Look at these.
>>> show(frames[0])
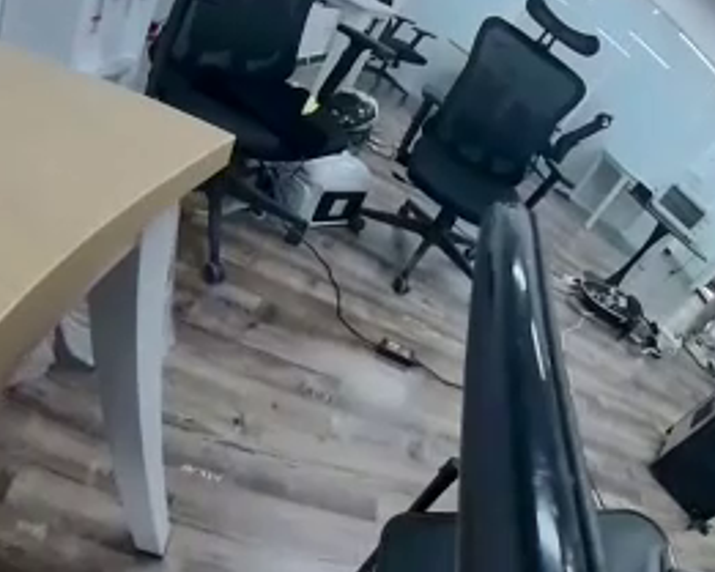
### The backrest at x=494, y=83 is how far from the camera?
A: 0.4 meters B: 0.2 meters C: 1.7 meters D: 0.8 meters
C: 1.7 meters

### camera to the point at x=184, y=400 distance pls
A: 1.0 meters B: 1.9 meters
A: 1.0 meters

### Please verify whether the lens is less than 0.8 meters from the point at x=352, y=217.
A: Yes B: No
B: No

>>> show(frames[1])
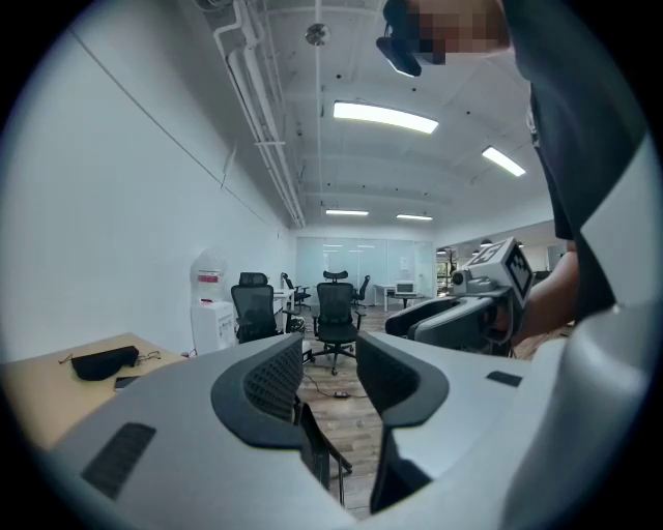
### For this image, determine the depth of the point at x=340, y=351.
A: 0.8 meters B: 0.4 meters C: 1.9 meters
C: 1.9 meters

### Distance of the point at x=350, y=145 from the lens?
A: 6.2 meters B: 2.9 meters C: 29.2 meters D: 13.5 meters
B: 2.9 meters

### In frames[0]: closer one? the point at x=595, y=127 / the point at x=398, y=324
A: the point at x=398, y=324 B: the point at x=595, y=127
A: the point at x=398, y=324

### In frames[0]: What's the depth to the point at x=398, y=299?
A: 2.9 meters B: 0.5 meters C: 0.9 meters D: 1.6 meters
D: 1.6 meters

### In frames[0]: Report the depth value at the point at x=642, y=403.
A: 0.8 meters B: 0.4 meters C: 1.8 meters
C: 1.8 meters

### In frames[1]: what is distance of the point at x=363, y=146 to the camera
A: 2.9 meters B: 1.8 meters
A: 2.9 meters

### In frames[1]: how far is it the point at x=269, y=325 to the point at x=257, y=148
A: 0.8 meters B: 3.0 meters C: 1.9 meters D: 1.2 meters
B: 3.0 meters

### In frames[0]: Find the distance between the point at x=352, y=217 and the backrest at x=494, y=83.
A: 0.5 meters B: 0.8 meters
B: 0.8 meters

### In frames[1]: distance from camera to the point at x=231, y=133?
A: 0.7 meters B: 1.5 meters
B: 1.5 meters

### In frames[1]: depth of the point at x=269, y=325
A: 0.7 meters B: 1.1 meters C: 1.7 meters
C: 1.7 meters

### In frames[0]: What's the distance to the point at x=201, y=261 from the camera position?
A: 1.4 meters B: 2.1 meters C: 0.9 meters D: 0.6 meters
A: 1.4 meters

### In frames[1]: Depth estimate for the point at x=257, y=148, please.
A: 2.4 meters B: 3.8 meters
A: 2.4 meters

